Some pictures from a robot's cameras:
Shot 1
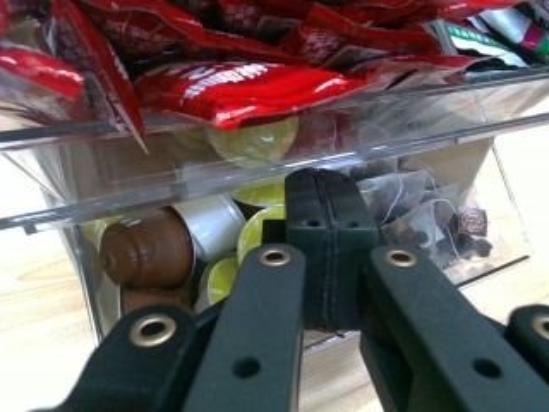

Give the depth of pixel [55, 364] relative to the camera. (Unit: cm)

23.3 cm.

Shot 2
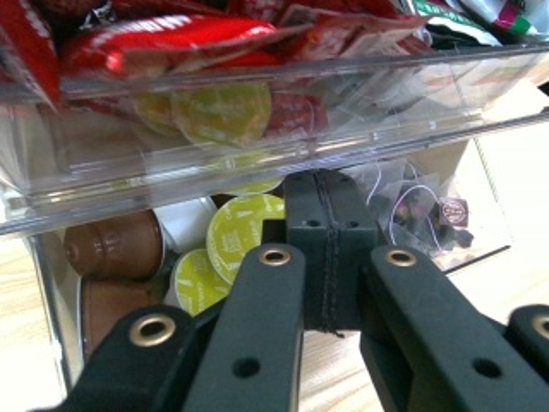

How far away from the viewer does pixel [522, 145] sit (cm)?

43.7 cm.

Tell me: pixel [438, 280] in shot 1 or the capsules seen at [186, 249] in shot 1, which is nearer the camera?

Pixel [438, 280] in shot 1.

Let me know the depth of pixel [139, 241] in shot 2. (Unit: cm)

19.1 cm.

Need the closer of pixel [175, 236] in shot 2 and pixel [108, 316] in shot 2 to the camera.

Pixel [108, 316] in shot 2.

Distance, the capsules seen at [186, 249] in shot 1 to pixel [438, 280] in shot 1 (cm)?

15.5 cm.

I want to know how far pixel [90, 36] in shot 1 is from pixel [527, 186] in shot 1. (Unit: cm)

45.5 cm.

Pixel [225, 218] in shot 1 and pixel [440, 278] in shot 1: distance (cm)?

15.0 cm.

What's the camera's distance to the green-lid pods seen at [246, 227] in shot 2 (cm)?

19.0 cm.

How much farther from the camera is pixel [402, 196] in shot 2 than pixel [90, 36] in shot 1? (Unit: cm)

17.9 cm.

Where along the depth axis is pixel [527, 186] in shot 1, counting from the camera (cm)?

39.7 cm.

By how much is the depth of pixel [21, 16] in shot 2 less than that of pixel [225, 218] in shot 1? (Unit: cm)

14.2 cm.

